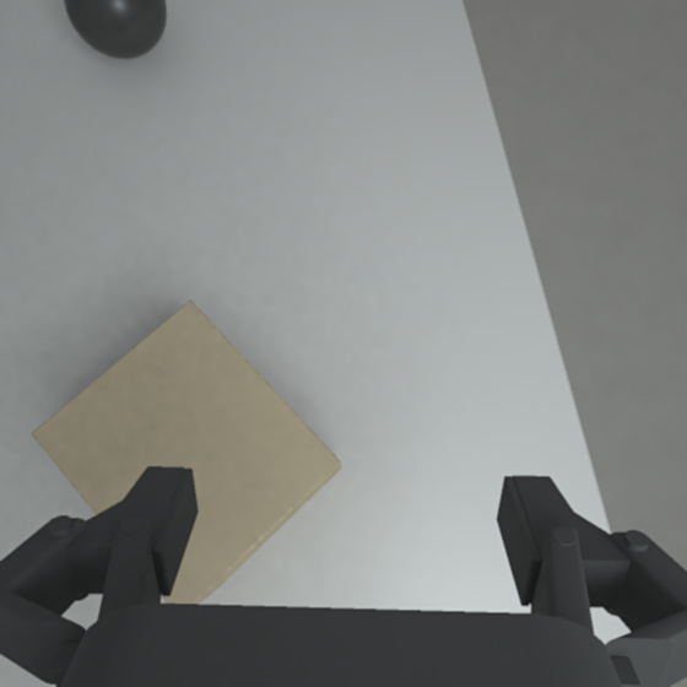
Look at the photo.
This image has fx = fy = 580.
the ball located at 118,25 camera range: 15 inches
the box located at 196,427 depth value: 11 inches
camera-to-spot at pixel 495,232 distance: 16 inches
